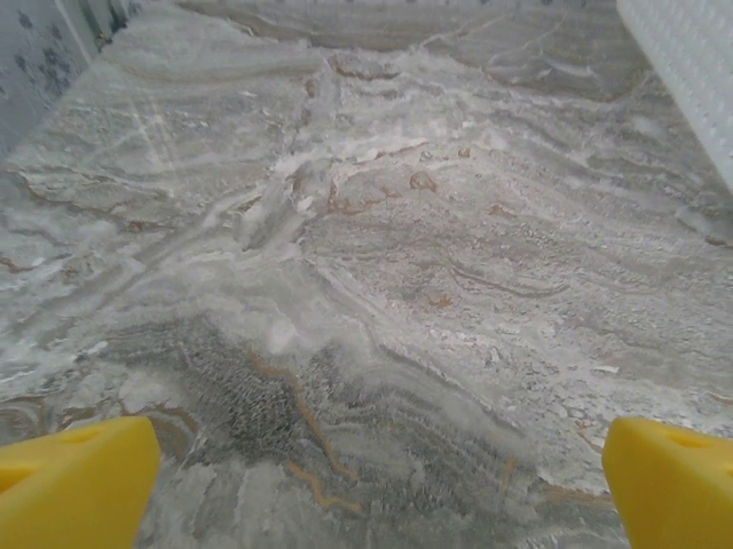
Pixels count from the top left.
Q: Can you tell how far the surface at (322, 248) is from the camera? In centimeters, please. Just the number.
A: 20.5
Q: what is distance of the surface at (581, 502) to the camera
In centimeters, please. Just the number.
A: 13.9
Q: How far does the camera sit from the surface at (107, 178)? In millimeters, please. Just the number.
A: 239
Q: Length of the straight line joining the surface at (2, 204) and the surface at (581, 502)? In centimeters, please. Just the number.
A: 29.1
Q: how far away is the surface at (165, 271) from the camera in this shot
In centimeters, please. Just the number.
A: 19.9
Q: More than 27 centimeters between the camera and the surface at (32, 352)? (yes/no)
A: No.
